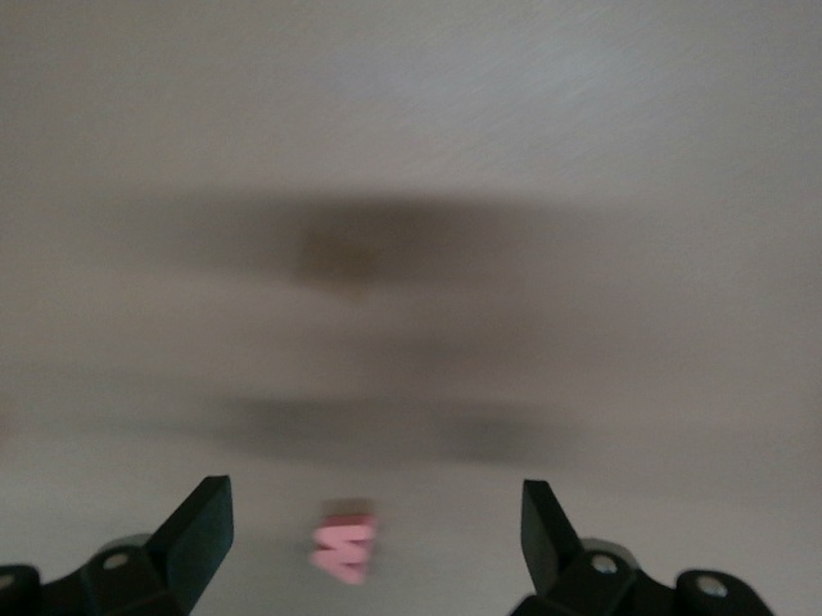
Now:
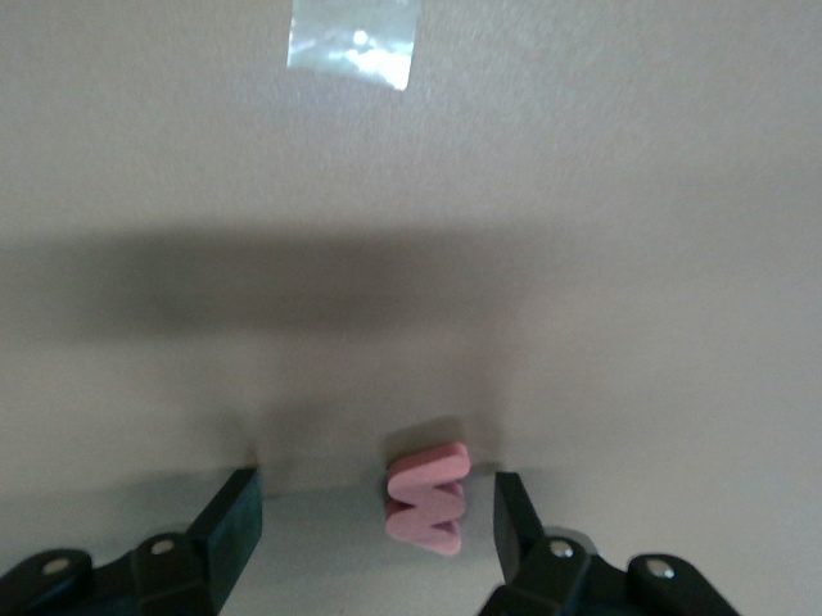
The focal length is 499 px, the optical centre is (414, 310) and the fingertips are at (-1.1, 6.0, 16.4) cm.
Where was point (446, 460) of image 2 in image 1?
[358, 526]
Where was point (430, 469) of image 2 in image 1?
[347, 529]
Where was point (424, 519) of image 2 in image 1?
[337, 558]
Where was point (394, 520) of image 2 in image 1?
[316, 555]
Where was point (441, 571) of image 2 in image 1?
[344, 592]
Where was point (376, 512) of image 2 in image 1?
[307, 546]
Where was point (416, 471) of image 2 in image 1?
[336, 529]
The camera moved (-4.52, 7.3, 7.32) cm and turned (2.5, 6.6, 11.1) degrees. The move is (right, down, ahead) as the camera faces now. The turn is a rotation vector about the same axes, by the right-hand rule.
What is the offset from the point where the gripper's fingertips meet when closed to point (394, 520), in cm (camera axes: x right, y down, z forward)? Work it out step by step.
Match in image 1: (316, 555)
Lens distortion: small
With the camera's turn undone = (316, 555) rotated by (-2.5, -6.6, -11.1) degrees = (306, 610)
Disparity in y = 610 - 520 = 90 px
Pixels from centre = 610 - 310 = 300 px
Depth = (focal length * move down - pixels from centre * move ahead) / disparity = (499 * 7.3 - 300 * 7.32) / 90 = (3642.7 - 2196) / 90 = 1446.7 / 90 = 16.1 cm
Right of the camera = (x - centre x) * depth / focal length = (394 - 414) * 16.1 / 499 = -0.6 cm
Down from the camera = (y - centre y) * depth / focal length = (520 - 310) * 16.1 / 499 = 6.8 cm
From the fingertips = (right, down, depth) - fingertips = (-0.6, 6.8, 16.1) - (-1.1, 6.0, 16.4) = (0.5, 0.8, -0.3) cm
Would the fingertips close on that exact spot? yes
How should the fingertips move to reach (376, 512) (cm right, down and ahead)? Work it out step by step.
Match in image 1: (307, 546)
Lens distortion: small
With the camera's turn undone = (307, 546) rotated by (-2.5, -6.6, -11.1) degrees = (295, 603)
Disparity in y = 603 - 512 = 91 px
Pixels from centre = 603 - 310 = 293 px
Depth = (focal length * move down - pixels from centre * move ahead) / disparity = (499 * 7.3 - 293 * 7.32) / 91 = (3642.7 - 2144.76) / 91 = 1497.94 / 91 = 16.5 cm
Right of the camera = (x - centre x) * depth / focal length = (376 - 414) * 16.5 / 499 = -1.3 cm
Down from the camera = (y - centre y) * depth / focal length = (512 - 310) * 16.5 / 499 = 6.7 cm
From the fingertips = (right, down, depth) - fingertips = (-1.3, 6.7, 16.5) - (-1.1, 6.0, 16.4) = (-0.2, 0.7, 0.1) cm
Would the fingertips close on that exact spot? yes
